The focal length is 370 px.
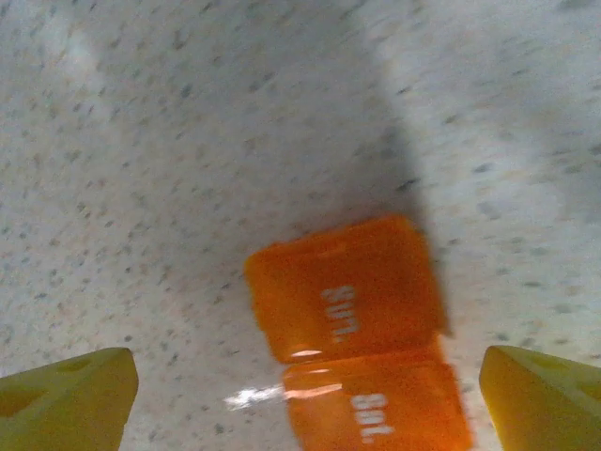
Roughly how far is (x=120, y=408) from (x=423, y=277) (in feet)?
0.256

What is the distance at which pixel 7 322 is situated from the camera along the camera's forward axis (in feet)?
0.460

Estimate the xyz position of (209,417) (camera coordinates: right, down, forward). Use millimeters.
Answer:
(-31, 64, 123)

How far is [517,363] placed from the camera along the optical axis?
7.9 centimetres

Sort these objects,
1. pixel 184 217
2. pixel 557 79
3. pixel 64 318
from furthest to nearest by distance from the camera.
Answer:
pixel 64 318 > pixel 184 217 > pixel 557 79

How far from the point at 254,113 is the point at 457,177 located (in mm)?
55

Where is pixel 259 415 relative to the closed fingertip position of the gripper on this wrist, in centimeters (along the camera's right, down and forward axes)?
(-1.5, 2.6, 2.5)

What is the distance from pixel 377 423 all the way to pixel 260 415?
0.149ft

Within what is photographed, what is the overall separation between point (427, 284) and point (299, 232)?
37 millimetres

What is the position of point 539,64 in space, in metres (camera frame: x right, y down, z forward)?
(0.053, -0.037, 0.081)

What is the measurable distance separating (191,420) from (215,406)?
0.040ft

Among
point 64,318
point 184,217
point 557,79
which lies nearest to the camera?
point 557,79

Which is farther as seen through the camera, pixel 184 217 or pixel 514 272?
pixel 184 217

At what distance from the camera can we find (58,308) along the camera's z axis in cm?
13.2

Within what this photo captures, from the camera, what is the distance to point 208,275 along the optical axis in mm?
113

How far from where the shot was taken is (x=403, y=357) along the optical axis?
0.278 feet

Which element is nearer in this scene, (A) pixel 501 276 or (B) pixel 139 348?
(A) pixel 501 276

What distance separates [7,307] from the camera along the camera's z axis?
13.8 centimetres

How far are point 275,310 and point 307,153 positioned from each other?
42mm

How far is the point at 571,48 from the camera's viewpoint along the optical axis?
0.260 ft

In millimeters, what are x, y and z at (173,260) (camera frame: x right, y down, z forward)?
(-40, 10, 115)

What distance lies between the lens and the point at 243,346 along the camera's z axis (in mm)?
114

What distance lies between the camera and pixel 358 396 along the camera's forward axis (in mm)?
88

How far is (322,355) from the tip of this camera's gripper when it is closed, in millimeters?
7

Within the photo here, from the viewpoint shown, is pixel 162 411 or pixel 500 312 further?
pixel 162 411

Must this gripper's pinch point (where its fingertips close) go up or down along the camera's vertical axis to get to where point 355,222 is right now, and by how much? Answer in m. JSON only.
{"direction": "up", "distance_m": 0.036}

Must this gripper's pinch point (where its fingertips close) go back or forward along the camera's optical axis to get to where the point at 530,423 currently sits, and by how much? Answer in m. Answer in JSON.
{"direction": "back", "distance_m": 0.018}
